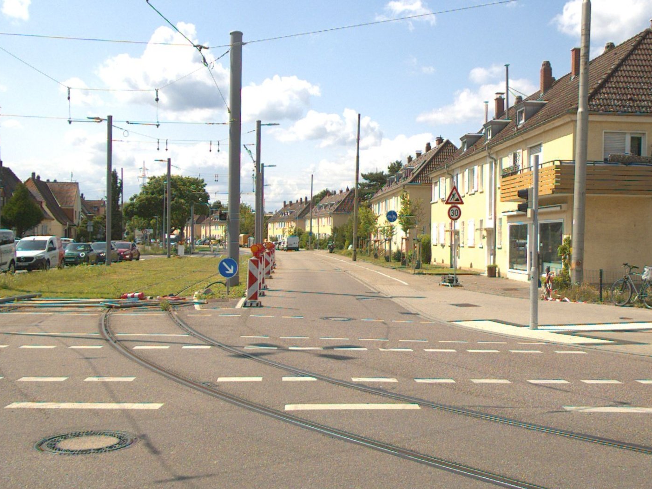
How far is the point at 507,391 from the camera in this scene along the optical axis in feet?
26.6

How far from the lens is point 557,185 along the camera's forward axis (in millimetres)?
29060

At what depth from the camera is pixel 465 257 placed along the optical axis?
4429 centimetres

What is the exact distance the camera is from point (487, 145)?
41520mm

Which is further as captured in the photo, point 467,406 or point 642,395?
point 642,395

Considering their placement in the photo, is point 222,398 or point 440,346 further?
point 440,346

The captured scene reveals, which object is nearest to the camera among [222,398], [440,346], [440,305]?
[222,398]

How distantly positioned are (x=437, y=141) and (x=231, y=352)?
61602 mm

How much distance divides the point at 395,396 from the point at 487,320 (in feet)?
32.4

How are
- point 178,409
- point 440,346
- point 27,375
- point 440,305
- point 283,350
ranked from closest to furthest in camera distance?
point 178,409, point 27,375, point 283,350, point 440,346, point 440,305

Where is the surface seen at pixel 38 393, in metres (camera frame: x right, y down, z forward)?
(-2.91, 1.44, 7.86)

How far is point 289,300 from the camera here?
21.9 meters

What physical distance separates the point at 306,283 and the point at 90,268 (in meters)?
13.1

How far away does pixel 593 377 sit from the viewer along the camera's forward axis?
9214 millimetres

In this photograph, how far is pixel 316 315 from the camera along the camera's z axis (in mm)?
17884

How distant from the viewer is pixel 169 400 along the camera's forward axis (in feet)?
24.6

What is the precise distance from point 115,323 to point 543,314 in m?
9.96

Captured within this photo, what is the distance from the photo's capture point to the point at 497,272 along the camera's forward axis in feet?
123

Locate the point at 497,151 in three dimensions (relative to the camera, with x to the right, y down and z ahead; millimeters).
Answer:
(8722, -4482, 37563)

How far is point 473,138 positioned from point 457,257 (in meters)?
7.55

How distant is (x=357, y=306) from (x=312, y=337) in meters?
7.93

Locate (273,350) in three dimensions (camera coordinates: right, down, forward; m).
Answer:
(-0.78, 1.51, 11.28)
